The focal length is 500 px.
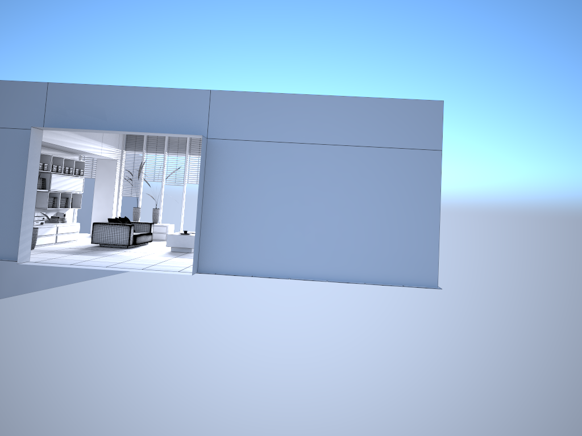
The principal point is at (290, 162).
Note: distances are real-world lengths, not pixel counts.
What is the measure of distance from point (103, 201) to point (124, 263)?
20.4 feet

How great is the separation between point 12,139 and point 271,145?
445cm

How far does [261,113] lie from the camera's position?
27.6 feet

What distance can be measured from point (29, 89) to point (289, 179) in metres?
4.75

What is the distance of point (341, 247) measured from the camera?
8.15m

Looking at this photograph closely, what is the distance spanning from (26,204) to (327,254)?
4.98 metres

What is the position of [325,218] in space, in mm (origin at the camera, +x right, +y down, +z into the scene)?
(564, 918, 8211)

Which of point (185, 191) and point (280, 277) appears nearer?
point (280, 277)

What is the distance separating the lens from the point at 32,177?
328 inches

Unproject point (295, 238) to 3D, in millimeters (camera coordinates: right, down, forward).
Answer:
(70, 1252, 8202)

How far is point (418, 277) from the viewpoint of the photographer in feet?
26.4

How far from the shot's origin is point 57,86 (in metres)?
8.62

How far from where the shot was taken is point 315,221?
8.21 metres

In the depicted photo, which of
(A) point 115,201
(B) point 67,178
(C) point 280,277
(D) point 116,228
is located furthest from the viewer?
(A) point 115,201

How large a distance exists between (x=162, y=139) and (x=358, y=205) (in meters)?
8.63

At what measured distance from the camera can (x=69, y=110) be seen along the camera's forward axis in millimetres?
8569

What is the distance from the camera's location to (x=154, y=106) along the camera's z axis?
27.9 ft

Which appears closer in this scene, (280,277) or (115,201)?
(280,277)

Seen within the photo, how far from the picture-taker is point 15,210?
846 centimetres

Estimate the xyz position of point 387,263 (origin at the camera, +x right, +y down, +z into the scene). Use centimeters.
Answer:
(156, 164, 810)

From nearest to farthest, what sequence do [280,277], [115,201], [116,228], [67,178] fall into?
[280,277] < [116,228] < [67,178] < [115,201]

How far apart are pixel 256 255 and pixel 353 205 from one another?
1.79 m

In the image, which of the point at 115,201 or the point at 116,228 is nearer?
the point at 116,228
